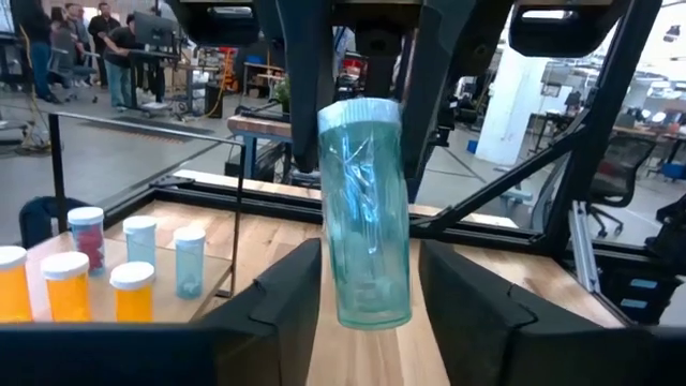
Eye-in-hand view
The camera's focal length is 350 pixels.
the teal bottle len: 7.2 centimetres
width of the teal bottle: 2.6 centimetres
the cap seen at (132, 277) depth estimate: 23.7 centimetres
